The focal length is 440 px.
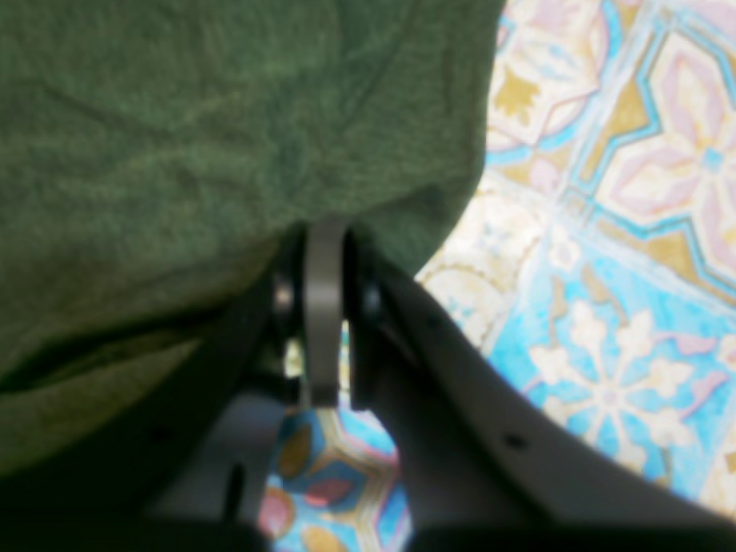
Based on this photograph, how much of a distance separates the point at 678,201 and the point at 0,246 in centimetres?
22.5

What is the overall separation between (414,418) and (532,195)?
0.352 ft

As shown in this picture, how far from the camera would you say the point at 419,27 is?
0.15m

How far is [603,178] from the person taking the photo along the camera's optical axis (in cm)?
16.2

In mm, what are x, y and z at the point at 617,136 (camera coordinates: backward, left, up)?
(-164, -89, 50)

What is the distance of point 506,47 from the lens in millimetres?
159

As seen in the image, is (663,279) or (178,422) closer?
(178,422)

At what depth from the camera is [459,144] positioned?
6.04 inches

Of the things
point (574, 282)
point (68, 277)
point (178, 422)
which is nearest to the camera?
point (178, 422)

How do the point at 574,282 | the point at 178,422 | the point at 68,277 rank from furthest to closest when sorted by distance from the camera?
the point at 574,282, the point at 68,277, the point at 178,422

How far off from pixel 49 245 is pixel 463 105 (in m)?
0.14

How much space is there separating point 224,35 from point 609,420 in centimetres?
18.4

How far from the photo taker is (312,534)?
0.474 feet

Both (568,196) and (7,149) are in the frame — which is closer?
(7,149)

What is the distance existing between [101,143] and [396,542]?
0.16 meters

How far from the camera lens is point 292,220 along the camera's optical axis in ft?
0.44

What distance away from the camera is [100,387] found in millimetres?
115

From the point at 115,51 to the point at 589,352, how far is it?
18.7cm

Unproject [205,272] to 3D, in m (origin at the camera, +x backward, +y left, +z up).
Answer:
(-0.128, 0.049, 0.001)

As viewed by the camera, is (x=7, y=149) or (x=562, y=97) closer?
(x=7, y=149)

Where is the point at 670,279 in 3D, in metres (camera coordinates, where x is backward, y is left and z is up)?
(-0.164, -0.108, -0.001)

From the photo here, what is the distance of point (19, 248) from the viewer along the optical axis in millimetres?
122

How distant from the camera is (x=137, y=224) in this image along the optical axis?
12.9 centimetres
